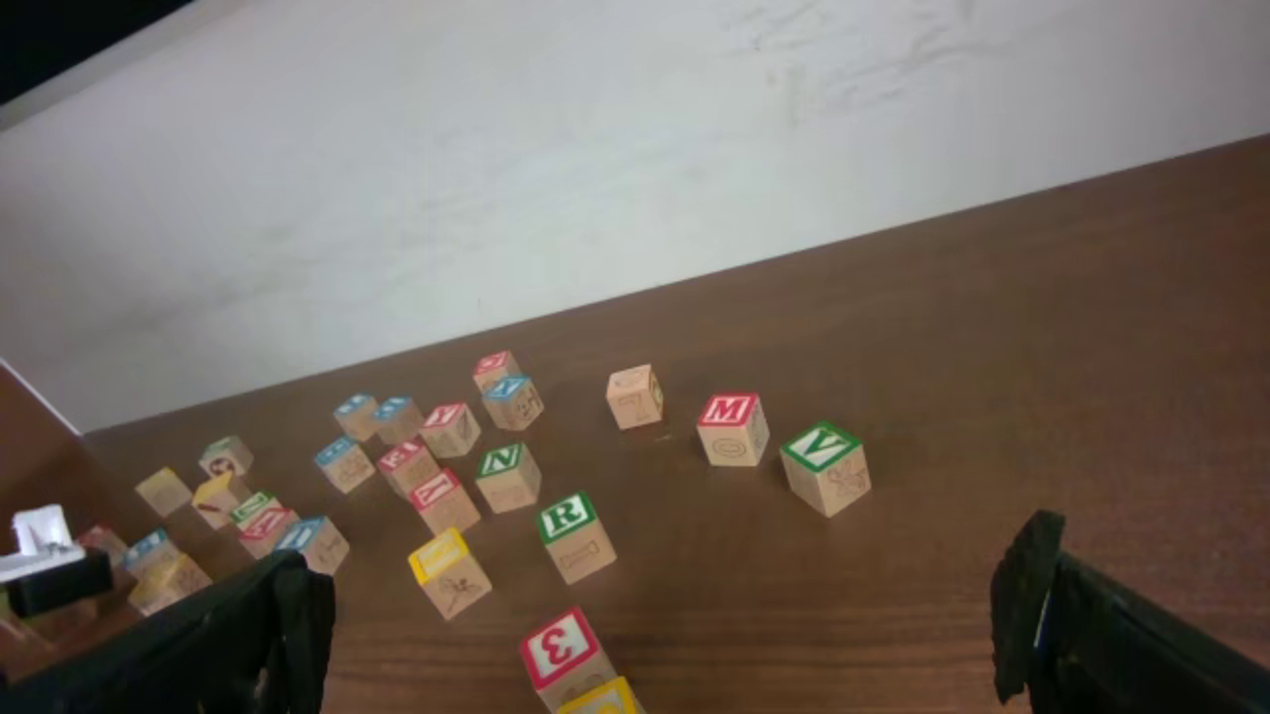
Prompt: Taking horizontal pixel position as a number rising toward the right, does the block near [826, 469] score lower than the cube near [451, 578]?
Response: No.

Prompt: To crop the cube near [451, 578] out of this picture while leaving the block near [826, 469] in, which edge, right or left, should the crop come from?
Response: Left.

